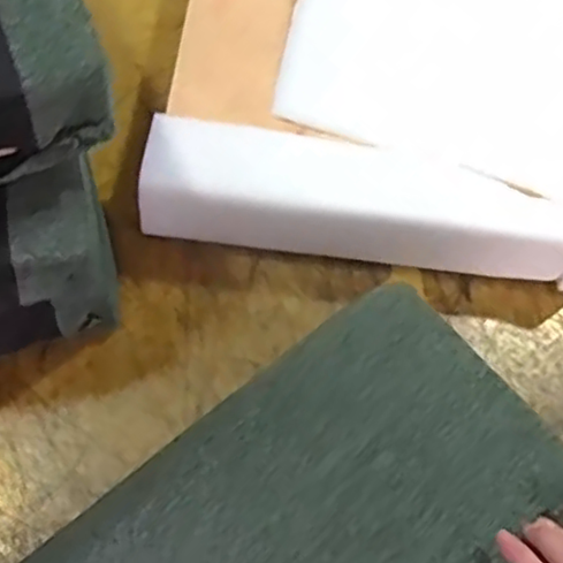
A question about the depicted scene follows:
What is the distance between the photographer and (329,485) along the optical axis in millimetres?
559

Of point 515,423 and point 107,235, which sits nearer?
point 515,423

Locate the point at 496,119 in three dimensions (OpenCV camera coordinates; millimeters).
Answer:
(218, -165, 757)

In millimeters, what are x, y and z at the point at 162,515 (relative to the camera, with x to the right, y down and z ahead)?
(-84, 164, 538)

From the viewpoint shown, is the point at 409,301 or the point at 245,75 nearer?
the point at 409,301

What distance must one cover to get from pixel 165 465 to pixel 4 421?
0.20m

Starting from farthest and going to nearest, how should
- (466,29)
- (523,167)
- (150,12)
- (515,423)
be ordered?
(150,12)
(466,29)
(523,167)
(515,423)

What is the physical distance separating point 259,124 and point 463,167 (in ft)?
0.67

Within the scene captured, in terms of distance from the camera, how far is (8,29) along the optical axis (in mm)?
464

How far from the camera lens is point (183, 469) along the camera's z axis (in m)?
0.55

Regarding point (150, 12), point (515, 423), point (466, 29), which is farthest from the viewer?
point (150, 12)

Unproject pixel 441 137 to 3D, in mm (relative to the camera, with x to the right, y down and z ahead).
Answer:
(159, -143, 741)

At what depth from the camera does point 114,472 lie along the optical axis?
2.186 feet

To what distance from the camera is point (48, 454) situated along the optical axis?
0.67 m

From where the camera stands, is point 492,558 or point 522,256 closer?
point 492,558

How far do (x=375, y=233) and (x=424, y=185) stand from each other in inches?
2.56

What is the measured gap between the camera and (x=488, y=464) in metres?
0.59

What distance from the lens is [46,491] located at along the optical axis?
0.65 m

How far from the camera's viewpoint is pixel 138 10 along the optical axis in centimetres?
91.5

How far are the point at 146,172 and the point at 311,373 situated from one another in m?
0.25

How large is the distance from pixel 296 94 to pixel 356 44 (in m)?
0.11

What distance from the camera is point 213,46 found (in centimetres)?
77.2

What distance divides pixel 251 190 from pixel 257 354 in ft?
0.52
